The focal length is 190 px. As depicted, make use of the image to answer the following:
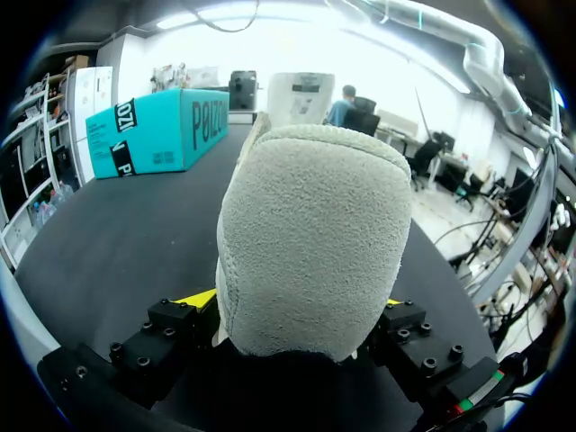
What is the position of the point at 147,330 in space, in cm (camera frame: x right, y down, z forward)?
(-6.1, 4.7, 5.4)

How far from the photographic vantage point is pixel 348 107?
1.769 meters

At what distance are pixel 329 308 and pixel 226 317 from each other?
0.044 metres

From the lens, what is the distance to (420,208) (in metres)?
2.119

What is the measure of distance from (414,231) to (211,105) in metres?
0.504

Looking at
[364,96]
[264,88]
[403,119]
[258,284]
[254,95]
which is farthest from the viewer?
[403,119]

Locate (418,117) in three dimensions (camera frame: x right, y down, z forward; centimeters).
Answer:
(265.3, -214.5, 281.1)

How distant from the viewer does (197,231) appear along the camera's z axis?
185 mm

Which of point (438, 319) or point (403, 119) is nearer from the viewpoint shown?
point (438, 319)

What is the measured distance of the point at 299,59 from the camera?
2.172 m

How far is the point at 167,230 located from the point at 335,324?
0.193 metres

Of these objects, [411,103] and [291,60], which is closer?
[291,60]

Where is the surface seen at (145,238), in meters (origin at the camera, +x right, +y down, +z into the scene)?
(-0.156, 0.019, 0.162)

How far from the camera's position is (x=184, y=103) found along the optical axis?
0.249 m

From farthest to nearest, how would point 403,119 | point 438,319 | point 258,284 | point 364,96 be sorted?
1. point 403,119
2. point 364,96
3. point 438,319
4. point 258,284

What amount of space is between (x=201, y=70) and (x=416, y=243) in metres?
3.109

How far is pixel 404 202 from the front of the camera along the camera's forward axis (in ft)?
0.173

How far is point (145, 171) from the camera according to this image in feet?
0.953

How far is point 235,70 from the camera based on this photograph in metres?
2.163

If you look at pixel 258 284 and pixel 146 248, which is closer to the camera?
pixel 258 284

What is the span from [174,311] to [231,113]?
2.713m

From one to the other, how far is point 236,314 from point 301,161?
0.195ft

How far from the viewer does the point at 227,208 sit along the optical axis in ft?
0.201
